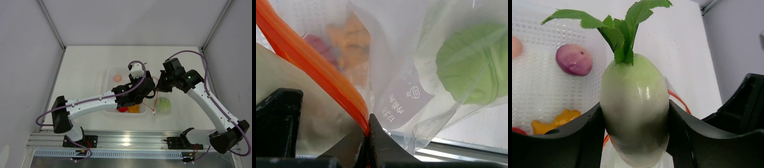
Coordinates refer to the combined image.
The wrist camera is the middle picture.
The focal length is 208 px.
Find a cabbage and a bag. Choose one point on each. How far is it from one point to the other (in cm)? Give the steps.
Cabbage: pixel (481, 62), depth: about 29.3 cm
Bag: pixel (403, 24), depth: about 32.0 cm
Offset in the image plane: about 12.2 cm
Depth offset = 32.0 - 29.3 = 2.7 cm
Total distance = sqrt(offset in the image plane^2 + depth offset^2) = sqrt(12.2^2 + 2.7^2) = 12.5 cm
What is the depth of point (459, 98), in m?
0.329
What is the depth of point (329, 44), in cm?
35.5
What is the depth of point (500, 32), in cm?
28.0
